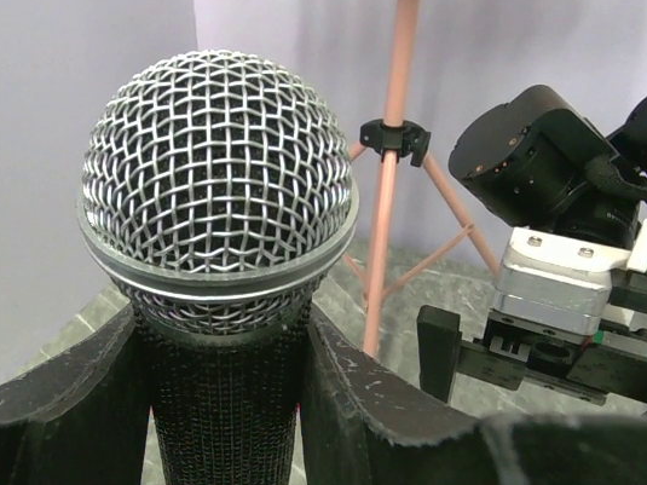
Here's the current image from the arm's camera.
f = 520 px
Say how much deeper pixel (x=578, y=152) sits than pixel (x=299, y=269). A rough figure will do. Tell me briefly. Roughly 22 centimeters farther from the camera.
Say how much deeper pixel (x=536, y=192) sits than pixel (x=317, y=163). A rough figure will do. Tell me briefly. Roughly 23 centimeters farther from the camera.
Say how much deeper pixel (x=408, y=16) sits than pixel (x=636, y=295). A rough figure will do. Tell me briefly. Roughly 24 centimeters farther from the camera.
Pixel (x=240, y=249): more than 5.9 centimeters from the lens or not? Yes.
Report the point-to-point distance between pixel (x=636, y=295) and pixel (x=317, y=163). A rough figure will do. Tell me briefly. Roughly 19 centimeters in a straight line.
